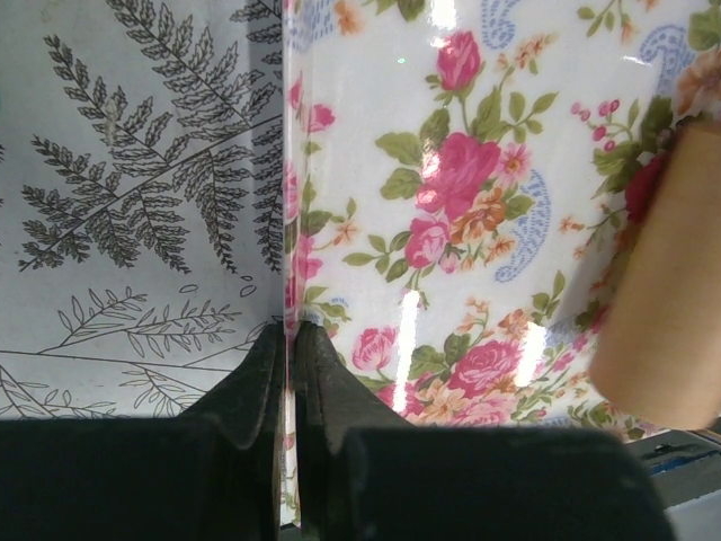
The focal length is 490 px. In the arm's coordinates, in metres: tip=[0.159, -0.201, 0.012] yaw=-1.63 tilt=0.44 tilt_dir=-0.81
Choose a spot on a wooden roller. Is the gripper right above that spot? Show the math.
Wooden roller: pixel (691, 312)
Going straight down, the gripper lands at: (293, 327)
Error right in the picture ≈ 0.118 m
Error up in the picture ≈ 0.007 m
Picture right, in the arm's axes = (cos(yaw), sin(yaw)) = (cos(-1.63), sin(-1.63)) = (-0.059, -0.998)
Picture up, in the arm's axes = (-sin(yaw), cos(yaw)) = (0.998, -0.059)
Move = error right × picture right + error up × picture up = 0.118 × (-0.059, -0.998) + 0.007 × (0.998, -0.059) = (0.000, -0.118) m
New position = tip + move = (0.159, -0.201) + (0.000, -0.118) = (0.159, -0.319) m
Distance to move = √(0.000² + (-0.118)²) = 0.118 m
Lined up (within 0.02 m)? 0.118 ≥ 0.02, so no
